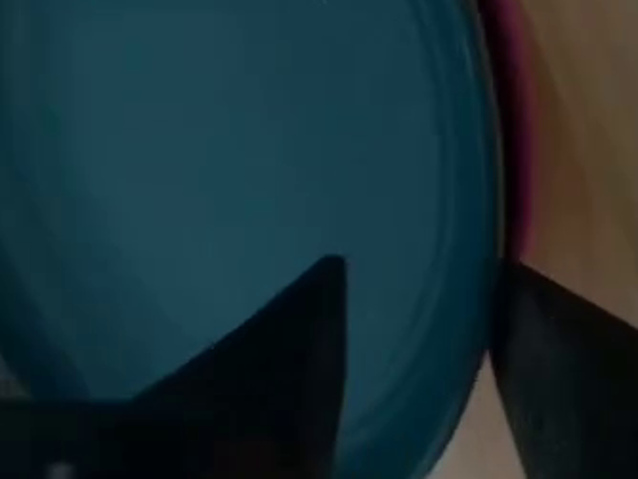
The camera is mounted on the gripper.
How far forward is the bright blue plate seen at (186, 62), measured from the fingertips along where the gripper points? Round it.
Answer:
6 centimeters
Right or left: which way to slide the gripper toward the bright blue plate?
Answer:
left
Vertical misalignment, gripper frame, to the bright blue plate: how much and which way? Round it.
Answer:
up: 3 centimeters
